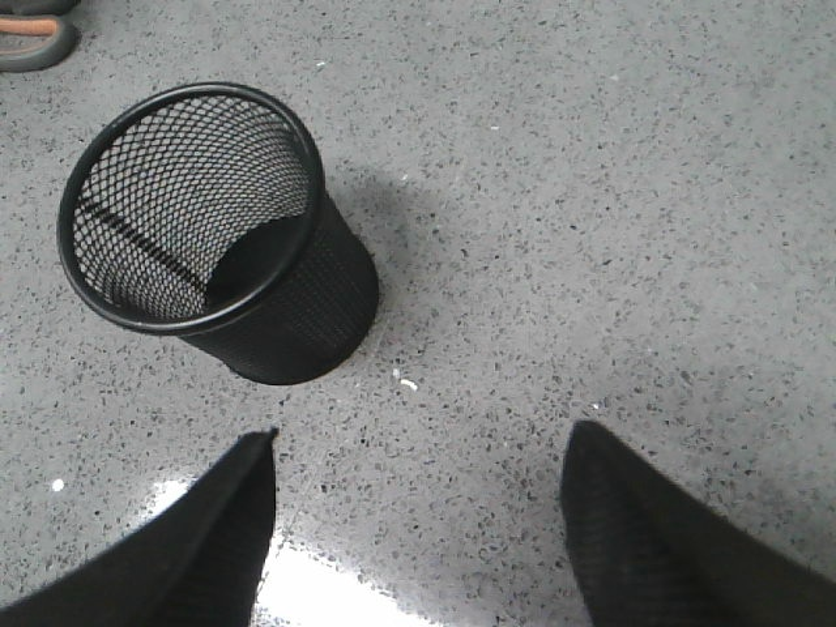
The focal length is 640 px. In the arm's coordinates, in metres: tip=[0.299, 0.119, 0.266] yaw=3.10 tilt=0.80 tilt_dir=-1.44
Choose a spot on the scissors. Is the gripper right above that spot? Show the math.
Scissors: at (33, 18)
Where the gripper would land: (490, 531)
Error right in the picture ~ -0.242 m
Error up in the picture ~ 0.288 m
Picture right, in the arm's axes = (cos(yaw), sin(yaw)) = (cos(3.10), sin(3.10)) = (-0.999, 0.042)
Picture up, in the arm's axes = (-sin(yaw), cos(yaw)) = (-0.042, -0.999)
Move = error right * picture right + error up * picture up = -0.242 * (-0.999, 0.042) + 0.288 * (-0.042, -0.999) = (0.230, -0.298) m
New position = tip + move = (0.299, 0.119) + (0.230, -0.298) = (0.529, -0.179) m
Length of the move = sqrt(0.230**2 + (-0.298)**2) = 0.376 m
Lined up (within 0.02 m)? 0.376 >= 0.02, so no
